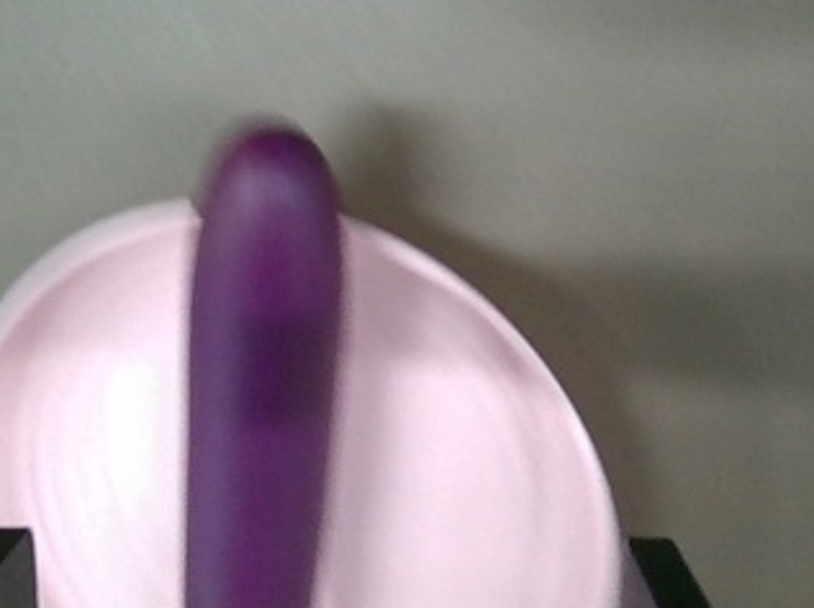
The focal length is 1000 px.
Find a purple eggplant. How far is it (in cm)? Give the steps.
Position in the image: (263, 363)
Edge pixels: (188, 470), (324, 477)
Size in pixels = √((324 − 188)² + (477 − 470)²) = 136 px
Physical size ≈ 3.4 cm
Depth = focal length × physical size ÷ size in pixels = 1000 × 3.4 ÷ 136 = 25.0 cm
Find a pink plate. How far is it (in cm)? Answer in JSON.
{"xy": [468, 581], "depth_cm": 29.3}
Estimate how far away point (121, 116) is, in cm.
29.3
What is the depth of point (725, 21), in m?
0.252
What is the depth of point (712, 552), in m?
0.287
